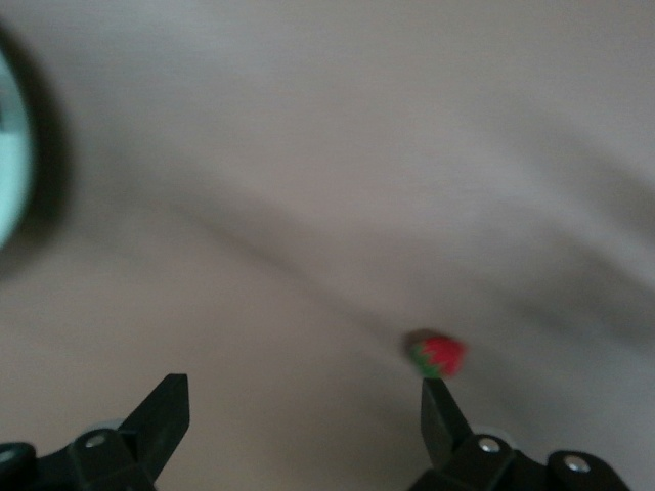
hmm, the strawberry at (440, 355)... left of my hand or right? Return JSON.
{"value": "right"}
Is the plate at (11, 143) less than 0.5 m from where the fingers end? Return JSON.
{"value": true}
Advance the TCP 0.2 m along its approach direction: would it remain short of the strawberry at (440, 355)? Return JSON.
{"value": false}
